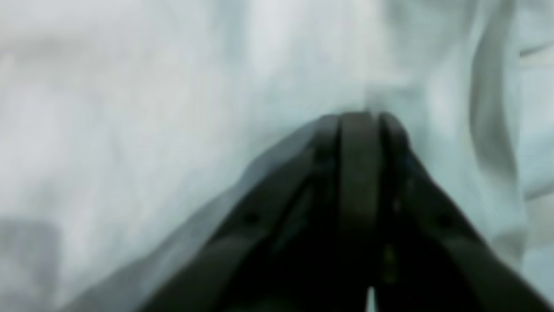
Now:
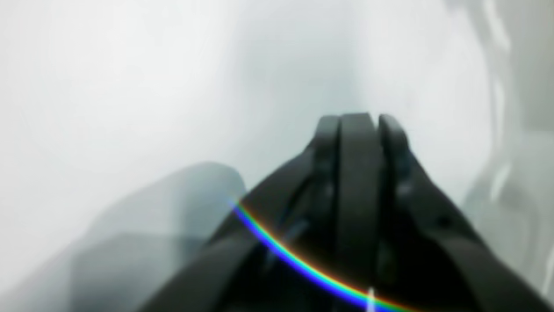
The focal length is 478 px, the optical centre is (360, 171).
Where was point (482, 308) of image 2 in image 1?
on the gripper
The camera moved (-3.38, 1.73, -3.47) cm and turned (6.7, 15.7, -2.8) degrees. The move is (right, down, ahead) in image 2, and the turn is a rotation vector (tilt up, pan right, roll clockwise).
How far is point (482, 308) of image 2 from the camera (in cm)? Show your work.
In image 1: it moves with the camera, so can't triangulate
Estimated depth: about 6.6 cm
